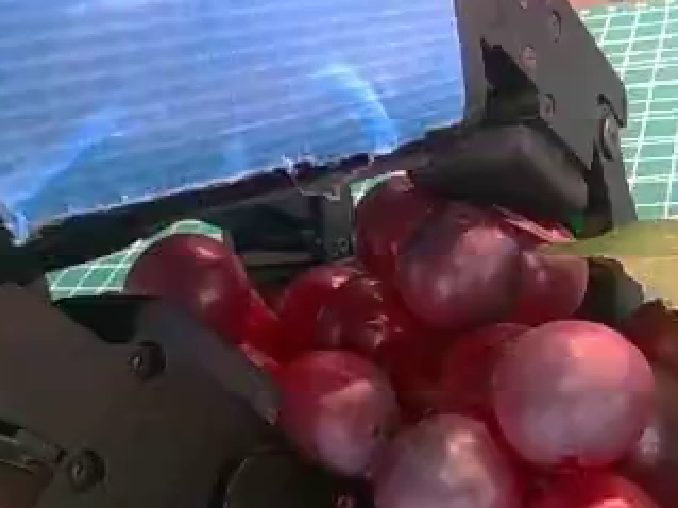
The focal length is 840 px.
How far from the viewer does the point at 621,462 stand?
0.092m

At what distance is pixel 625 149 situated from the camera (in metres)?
0.222

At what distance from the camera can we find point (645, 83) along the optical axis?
246 millimetres

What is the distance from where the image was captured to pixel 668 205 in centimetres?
19.8
